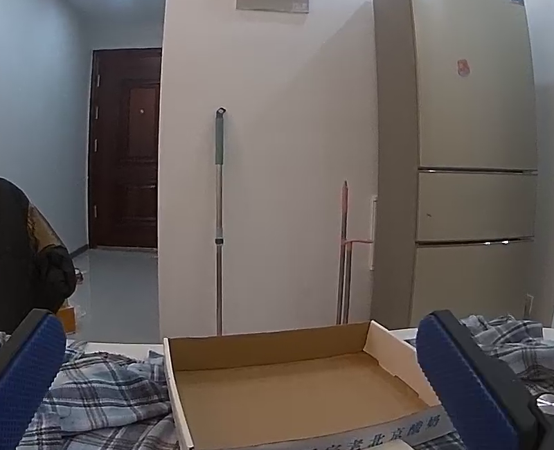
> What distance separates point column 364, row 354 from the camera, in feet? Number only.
1.6
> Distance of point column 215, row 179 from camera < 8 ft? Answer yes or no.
Yes.
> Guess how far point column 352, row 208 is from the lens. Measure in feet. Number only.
6.0
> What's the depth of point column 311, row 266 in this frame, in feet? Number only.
6.0
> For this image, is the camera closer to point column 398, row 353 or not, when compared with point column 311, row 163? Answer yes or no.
Yes.
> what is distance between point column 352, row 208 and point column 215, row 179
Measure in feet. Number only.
2.0
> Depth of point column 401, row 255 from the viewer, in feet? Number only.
5.0
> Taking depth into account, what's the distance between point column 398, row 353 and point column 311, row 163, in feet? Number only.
4.6
